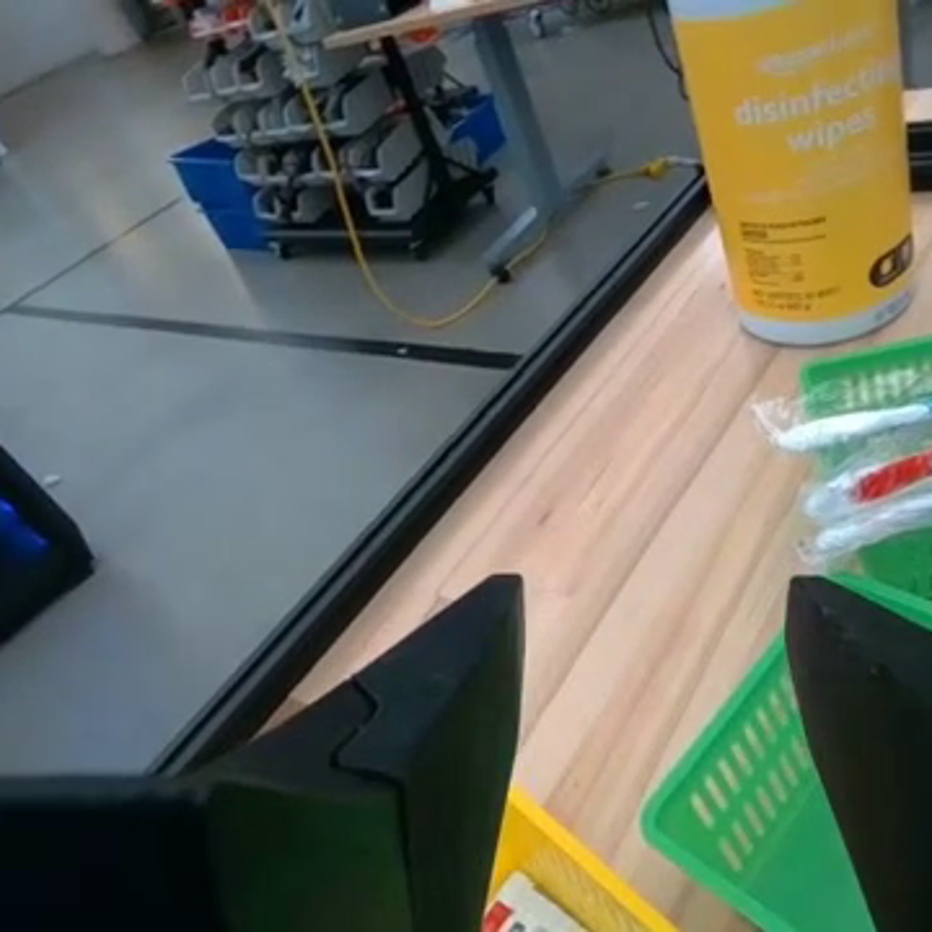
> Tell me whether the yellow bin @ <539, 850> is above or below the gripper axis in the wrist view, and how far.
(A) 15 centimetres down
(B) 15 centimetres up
(A) 15 centimetres down
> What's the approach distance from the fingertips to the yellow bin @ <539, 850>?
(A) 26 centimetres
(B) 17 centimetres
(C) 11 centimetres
(C) 11 centimetres
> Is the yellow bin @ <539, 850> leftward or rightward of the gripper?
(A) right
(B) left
(B) left
